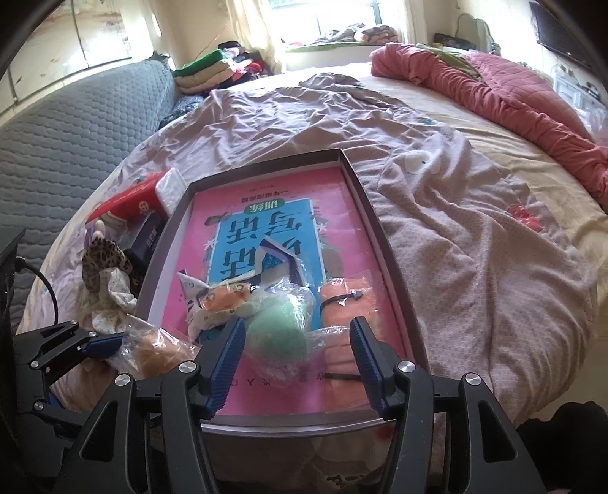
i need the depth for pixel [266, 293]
17.0 centimetres
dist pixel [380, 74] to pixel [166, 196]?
110.1 centimetres
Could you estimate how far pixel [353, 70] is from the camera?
101.8 centimetres
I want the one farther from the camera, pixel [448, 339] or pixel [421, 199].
pixel [421, 199]
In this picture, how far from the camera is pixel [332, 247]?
22.0 centimetres
